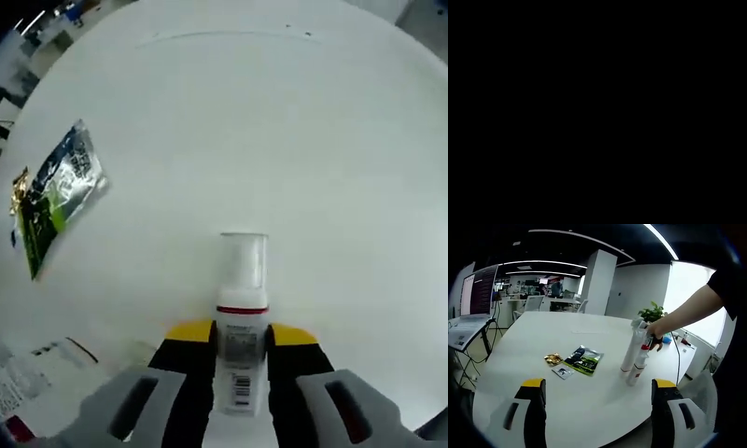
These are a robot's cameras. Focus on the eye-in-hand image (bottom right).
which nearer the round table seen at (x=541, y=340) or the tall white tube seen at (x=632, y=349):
tall white tube
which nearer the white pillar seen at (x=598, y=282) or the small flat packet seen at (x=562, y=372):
small flat packet
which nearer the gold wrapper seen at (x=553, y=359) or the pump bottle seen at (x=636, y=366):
pump bottle
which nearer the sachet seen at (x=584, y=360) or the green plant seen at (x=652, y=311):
sachet
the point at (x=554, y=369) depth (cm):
29.4
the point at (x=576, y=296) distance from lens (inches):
207.9
